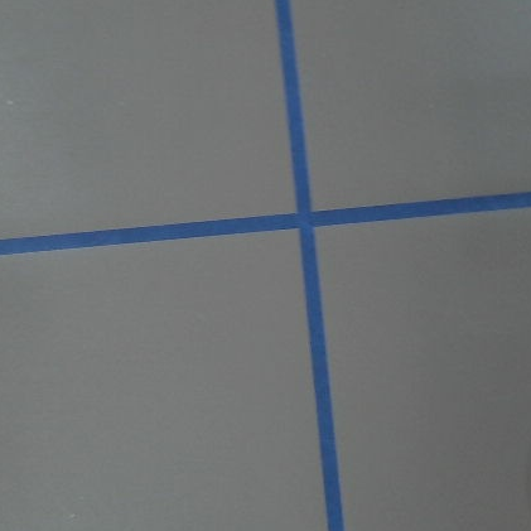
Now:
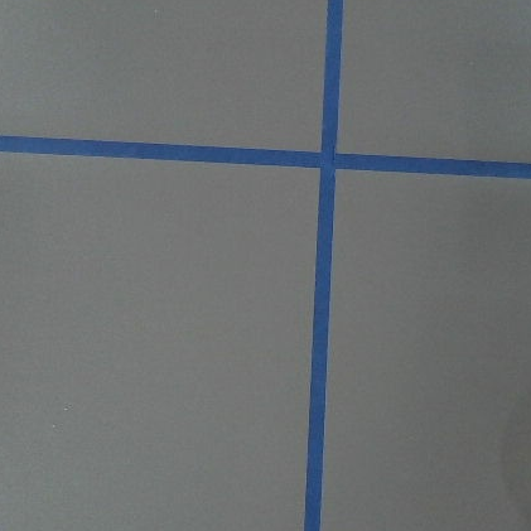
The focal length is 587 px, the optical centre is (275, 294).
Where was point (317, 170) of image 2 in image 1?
[295, 231]
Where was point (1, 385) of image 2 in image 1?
[16, 482]
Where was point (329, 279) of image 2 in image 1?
[323, 335]
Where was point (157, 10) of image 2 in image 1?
[124, 103]
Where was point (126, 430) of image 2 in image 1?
[141, 513]
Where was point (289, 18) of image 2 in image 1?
[249, 90]
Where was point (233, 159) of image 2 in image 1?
[214, 232]
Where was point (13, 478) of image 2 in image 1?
out of view
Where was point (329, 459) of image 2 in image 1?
[348, 519]
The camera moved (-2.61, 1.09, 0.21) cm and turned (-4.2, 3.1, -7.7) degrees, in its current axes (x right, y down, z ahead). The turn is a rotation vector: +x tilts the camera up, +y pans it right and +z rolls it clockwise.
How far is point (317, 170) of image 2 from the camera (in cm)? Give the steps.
Match in image 1: (295, 231)
Lens distortion: small
Corrected for the turn = (295, 231) rotated by (4.2, -3.1, 7.7) degrees = (275, 188)
Disparity in x = 275 − 317 = -42 px
Pixels from centre = 275 − 275 = 0 px
Depth = (focal length × move right − pixels from centre × move ahead) ÷ disparity = (587 × (-2.61) − 0 × 0.21) ÷ (-42) = (-1532.07 − 0) ÷ (-42) = -1532.07 ÷ (-42) = 36.5 cm
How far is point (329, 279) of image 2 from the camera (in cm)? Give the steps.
Match in image 1: (323, 335)
Lens distortion: small
Corrected for the turn = (323, 335) rotated by (4.2, -3.1, 7.7) degrees = (288, 296)
Disparity in x = 288 − 329 = -41 px
Pixels from centre = 288 − 275 = 13 px
Depth = (focal length × move right − pixels from centre × move ahead) ÷ disparity = (587 × (-2.61) − 13 × 0.21) ÷ (-41) = (-1532.07 − 2.73) ÷ (-41) = -1534.8 ÷ (-41) = 37.4 cm
